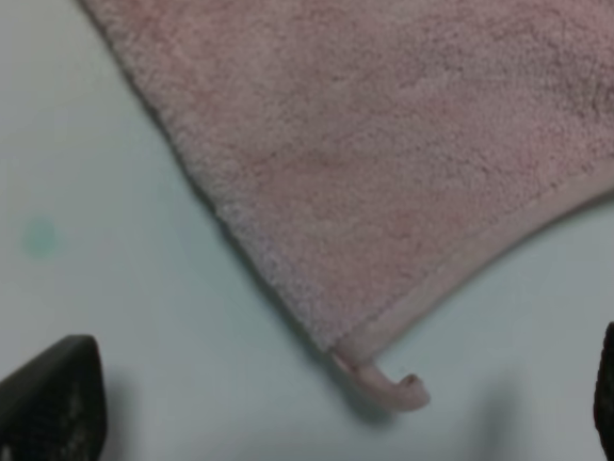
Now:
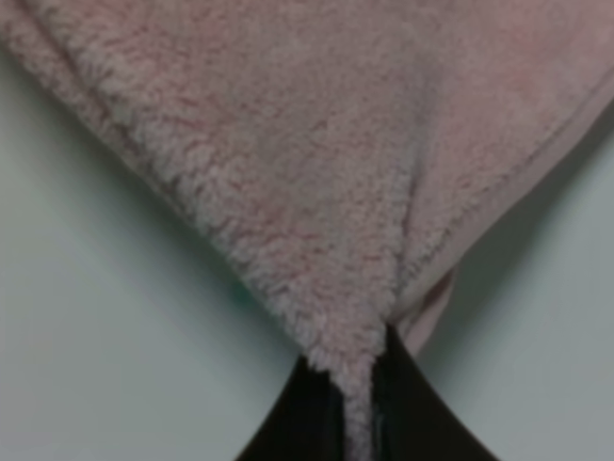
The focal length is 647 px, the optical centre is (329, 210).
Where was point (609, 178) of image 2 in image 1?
out of view
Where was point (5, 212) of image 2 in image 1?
out of view
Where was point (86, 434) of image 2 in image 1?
out of view
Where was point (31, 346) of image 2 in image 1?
out of view
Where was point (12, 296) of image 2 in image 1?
out of view
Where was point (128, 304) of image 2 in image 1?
out of view
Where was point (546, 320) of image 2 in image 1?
[472, 406]
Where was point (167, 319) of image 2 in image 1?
out of view
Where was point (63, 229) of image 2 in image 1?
out of view
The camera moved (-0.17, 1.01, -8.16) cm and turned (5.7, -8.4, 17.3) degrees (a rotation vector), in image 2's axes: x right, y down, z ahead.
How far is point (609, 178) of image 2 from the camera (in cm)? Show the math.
In image 1: out of view, so can't triangulate
Depth ≈ 23.9 cm
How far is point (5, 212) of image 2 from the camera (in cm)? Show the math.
In image 1: out of view, so can't triangulate
Depth ≈ 22.6 cm
